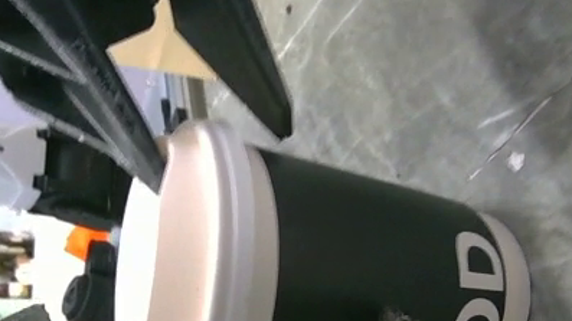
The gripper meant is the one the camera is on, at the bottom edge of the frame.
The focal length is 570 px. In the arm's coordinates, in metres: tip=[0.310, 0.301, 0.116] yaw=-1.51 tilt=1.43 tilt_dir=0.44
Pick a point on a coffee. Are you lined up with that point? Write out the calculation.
Coffee: pixel (340, 279)
Going straight down, the gripper lands at: (215, 317)
Offset right in the image: about 0.020 m
Offset up in the image: about 0.009 m
Image right, in the arm's axes = (cos(yaw), sin(yaw)) = (cos(-1.51), sin(-1.51)) = (0.061, -0.998)
Image up, in the arm's axes = (-sin(yaw), cos(yaw)) = (0.998, 0.061)
Move = offset right * image right + offset up * image up = 0.020 * (0.061, -0.998) + 0.009 * (0.998, 0.061) = (0.010, -0.019) m
Target = tip + move = (0.310, 0.301) + (0.010, -0.019) = (0.320, 0.282) m
Distance to move = sqrt(0.010^2 + (-0.019)^2) = 0.021 m
Lined up (within 0.02 m)? 0.021 >= 0.02, so no
